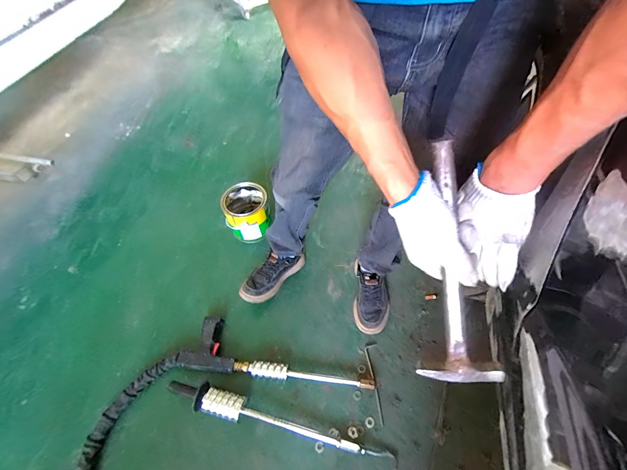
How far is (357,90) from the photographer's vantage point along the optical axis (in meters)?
0.321

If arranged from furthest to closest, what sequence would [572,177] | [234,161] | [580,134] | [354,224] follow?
[234,161] → [354,224] → [572,177] → [580,134]

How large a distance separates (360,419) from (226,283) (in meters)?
0.592

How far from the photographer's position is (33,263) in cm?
110.8

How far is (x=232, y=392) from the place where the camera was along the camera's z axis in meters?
0.788

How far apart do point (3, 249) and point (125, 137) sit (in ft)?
2.419

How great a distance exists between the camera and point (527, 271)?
39.1 centimetres

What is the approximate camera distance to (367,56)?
1.060 ft

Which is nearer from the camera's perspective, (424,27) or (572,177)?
(572,177)

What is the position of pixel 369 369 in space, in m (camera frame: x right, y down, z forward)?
(0.160, 0.386, 0.862)

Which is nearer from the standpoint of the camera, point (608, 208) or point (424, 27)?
point (608, 208)

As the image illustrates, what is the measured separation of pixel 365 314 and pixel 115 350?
2.541 ft

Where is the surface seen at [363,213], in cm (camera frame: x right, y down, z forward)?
(19.6, -8.5, 118.7)

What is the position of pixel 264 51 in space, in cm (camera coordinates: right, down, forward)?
(-32.4, -122.3, 200.3)

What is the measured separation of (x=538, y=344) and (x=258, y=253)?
89.0cm

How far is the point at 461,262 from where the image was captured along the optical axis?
350mm

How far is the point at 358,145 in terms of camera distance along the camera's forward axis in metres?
0.346

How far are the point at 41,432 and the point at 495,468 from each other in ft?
3.887

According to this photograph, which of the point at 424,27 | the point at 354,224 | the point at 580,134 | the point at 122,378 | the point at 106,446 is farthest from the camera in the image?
the point at 354,224

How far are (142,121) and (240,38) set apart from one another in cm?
96.9

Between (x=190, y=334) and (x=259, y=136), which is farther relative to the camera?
(x=259, y=136)

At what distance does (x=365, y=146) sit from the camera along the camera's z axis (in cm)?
34.1

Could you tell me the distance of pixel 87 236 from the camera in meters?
1.179
